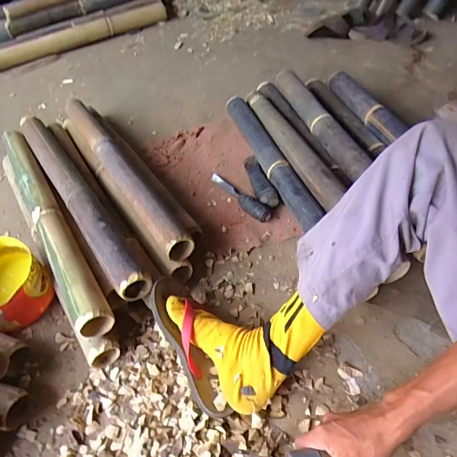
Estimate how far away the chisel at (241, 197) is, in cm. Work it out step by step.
Edge pixels: (211, 175), (270, 219)
True size ≈ 16.7 cm
Size in the image = sqrt((270 - 211)^2 + (219 - 175)^2) = 74 px
Focal length ≈ 360 px
Distance from the camera = focal length * true size / size in the image = 360 * 16.7 / 74 = 81.2 cm
